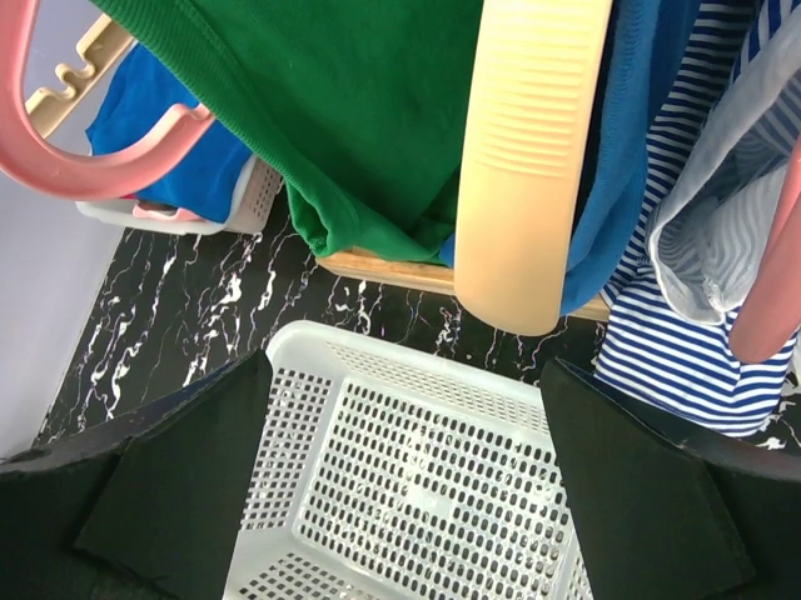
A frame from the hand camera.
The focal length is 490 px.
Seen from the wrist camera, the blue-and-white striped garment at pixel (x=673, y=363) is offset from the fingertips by 0.221m to the right.
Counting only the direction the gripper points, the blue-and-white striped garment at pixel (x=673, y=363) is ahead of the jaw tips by 0.137m.
